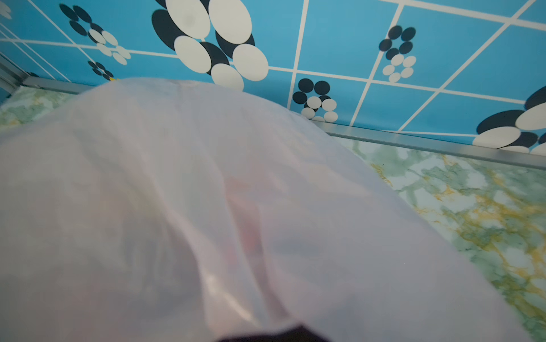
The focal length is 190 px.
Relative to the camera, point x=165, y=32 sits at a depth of 271 mm.
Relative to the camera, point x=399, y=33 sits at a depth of 218 mm.
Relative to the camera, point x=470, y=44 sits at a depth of 213 mm.
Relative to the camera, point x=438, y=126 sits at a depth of 315 mm.
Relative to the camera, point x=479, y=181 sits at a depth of 278 mm.
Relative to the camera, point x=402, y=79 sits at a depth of 262 mm.
